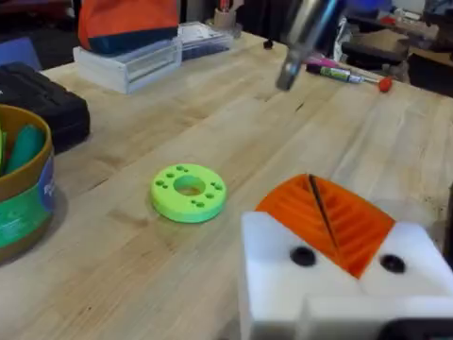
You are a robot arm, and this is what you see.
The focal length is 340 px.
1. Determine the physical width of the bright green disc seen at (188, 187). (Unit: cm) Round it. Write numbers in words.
eight centimetres
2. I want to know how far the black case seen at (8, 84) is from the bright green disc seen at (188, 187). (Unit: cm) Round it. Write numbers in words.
twenty-eight centimetres
